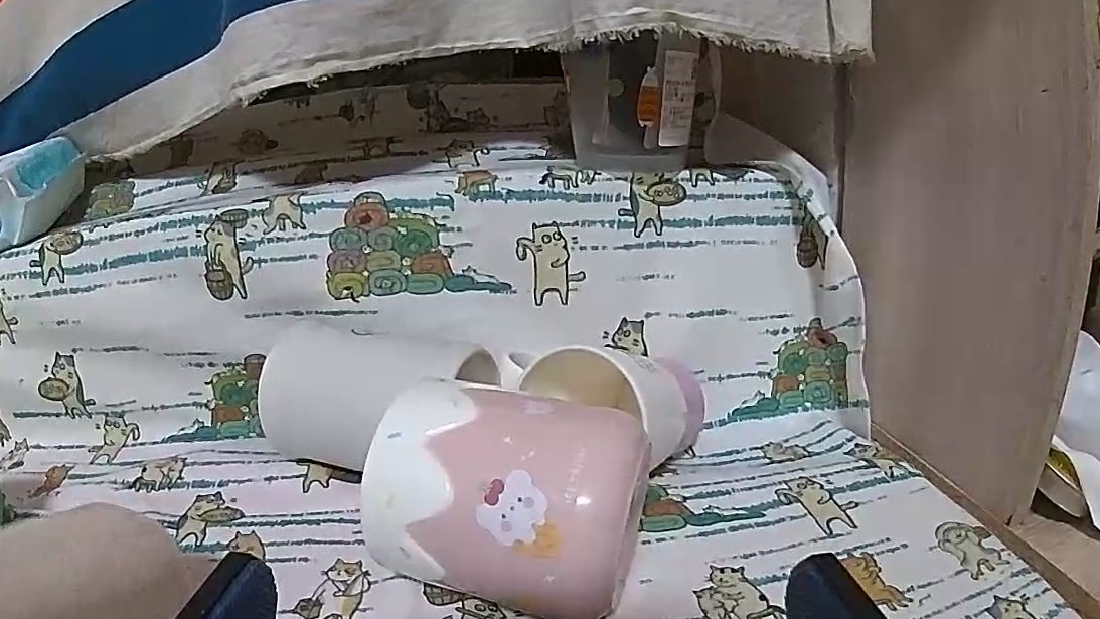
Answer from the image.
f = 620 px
Q1. Cutting away the image from the top down, is the pink-and-white cup at pixel (x=501, y=496) gone before the white cup at pixel (x=658, y=392)?
(a) yes (b) no
A1. (b)

Q2. To touch the pink-and-white cup at pixel (x=501, y=496), would the camera have to travel farther than the white cup at pixel (x=658, y=392) is from it?
(a) no (b) yes
A2. (a)

Q3. Relative to the pink-and-white cup at pixel (x=501, y=496), does the white cup at pixel (x=658, y=392) belong to the background or the foreground of the shot?
(a) the background (b) the foreground
A3. (a)

